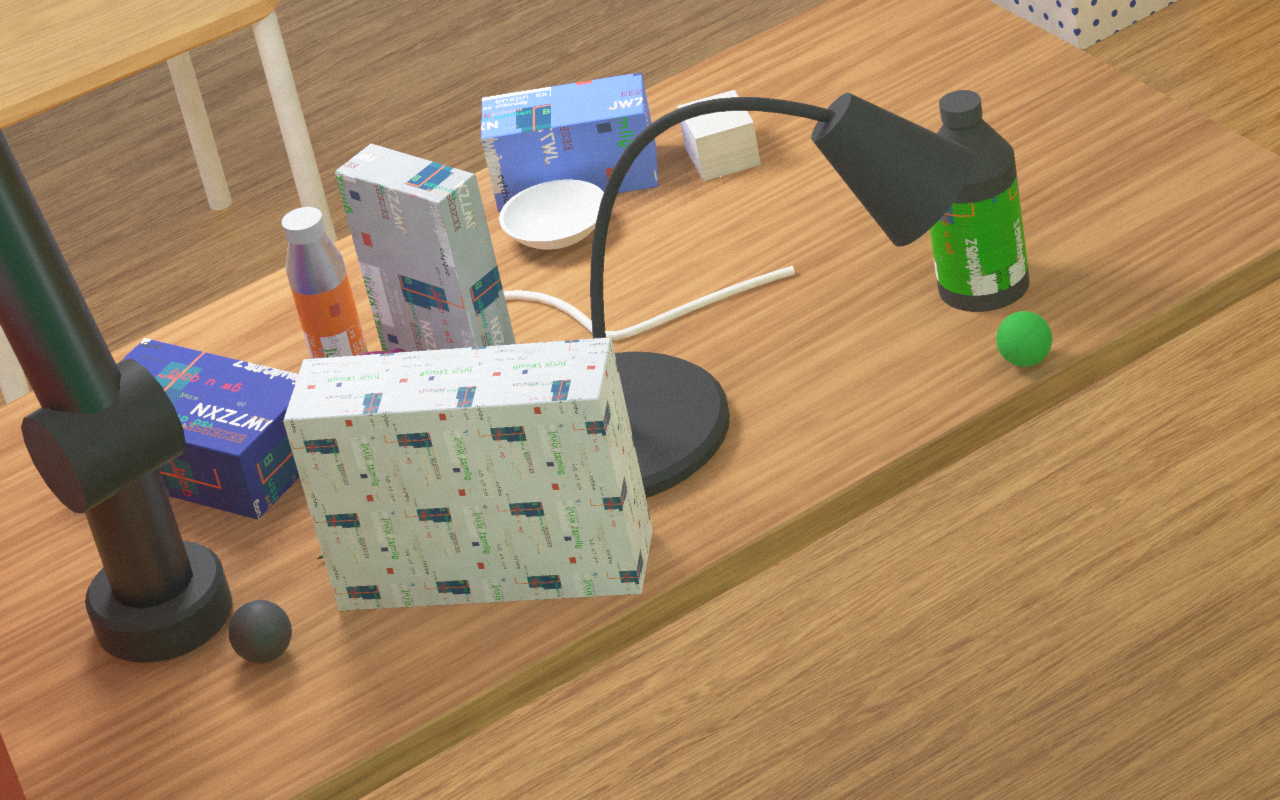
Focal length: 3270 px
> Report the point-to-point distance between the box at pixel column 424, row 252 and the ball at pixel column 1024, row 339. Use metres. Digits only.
0.4
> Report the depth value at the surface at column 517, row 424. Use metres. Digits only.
2.1
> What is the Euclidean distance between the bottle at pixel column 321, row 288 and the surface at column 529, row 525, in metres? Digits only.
0.3
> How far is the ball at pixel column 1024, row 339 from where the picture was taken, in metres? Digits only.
2.3
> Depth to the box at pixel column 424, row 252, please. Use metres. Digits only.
2.3
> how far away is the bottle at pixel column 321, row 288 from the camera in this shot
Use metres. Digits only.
2.4
